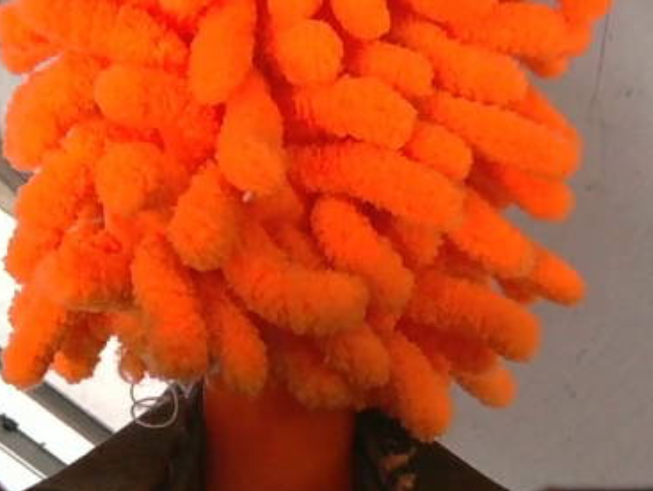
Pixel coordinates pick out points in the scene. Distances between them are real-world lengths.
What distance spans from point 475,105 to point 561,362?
123 millimetres

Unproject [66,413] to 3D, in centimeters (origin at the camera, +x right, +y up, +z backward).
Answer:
(-7.7, -5.0, -20.3)

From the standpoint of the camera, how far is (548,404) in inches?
8.09

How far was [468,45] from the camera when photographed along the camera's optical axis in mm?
105

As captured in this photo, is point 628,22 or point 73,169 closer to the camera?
point 73,169

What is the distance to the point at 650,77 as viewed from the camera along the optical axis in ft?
0.653

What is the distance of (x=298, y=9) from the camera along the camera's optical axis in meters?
0.093

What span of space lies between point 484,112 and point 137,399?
14.1cm

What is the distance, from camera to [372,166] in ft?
0.318

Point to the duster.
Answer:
(292, 160)

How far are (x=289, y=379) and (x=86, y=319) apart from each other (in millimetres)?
31

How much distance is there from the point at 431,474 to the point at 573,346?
13.2cm

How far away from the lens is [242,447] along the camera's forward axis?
0.106 metres

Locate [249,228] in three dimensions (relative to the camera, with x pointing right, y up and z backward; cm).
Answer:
(-1.0, 0.2, -9.4)

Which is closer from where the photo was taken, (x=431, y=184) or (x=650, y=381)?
(x=431, y=184)

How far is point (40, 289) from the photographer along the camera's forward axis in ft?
0.296

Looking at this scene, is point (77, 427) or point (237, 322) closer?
point (237, 322)

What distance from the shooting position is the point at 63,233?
0.096m
